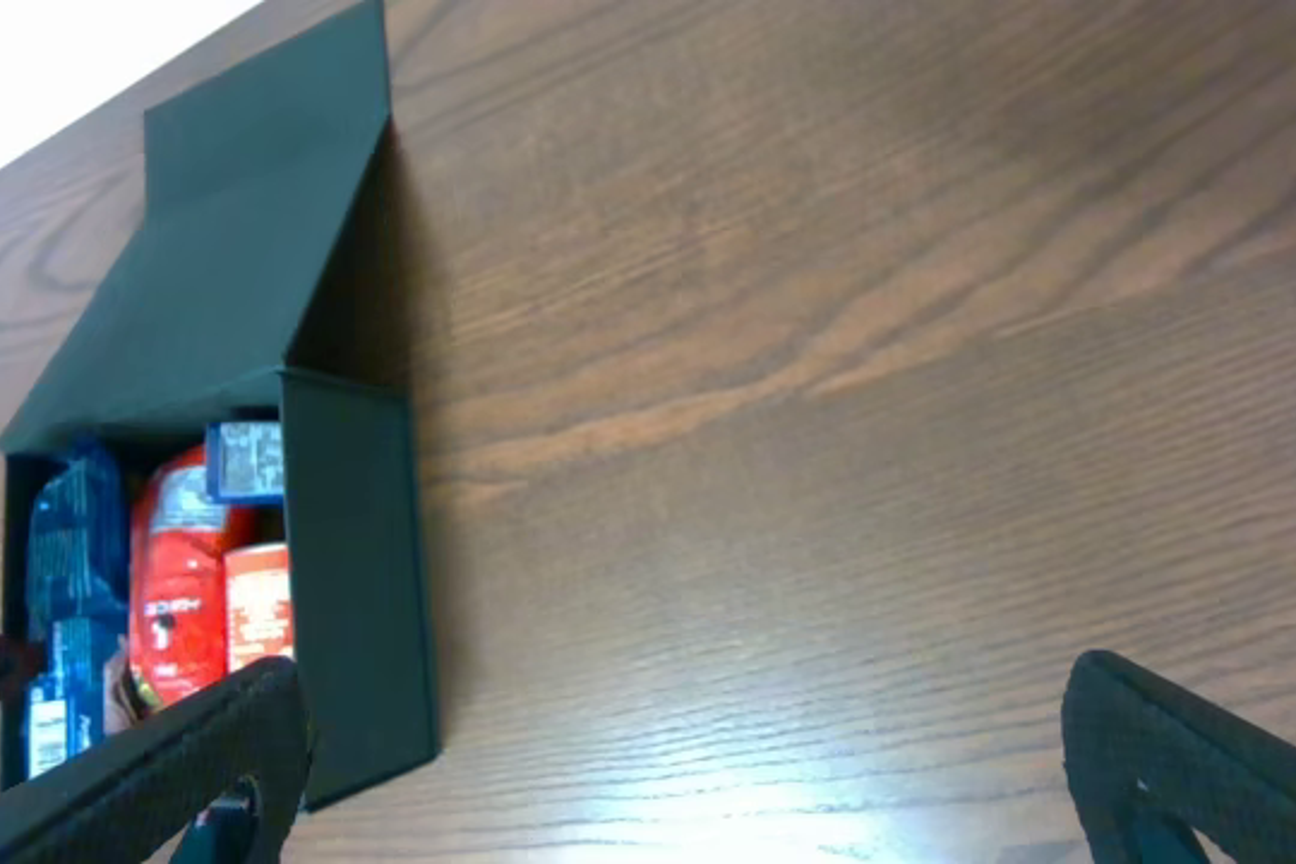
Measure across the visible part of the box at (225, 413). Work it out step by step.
True size ≈ 21.1 cm
Opposite edges: (5, 430), (407, 399)
Size in pixels = √((407 - 5)² + (430 - 399)²) = 403 px
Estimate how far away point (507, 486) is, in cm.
37.4
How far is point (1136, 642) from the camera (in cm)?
27.1
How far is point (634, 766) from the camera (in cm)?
33.3
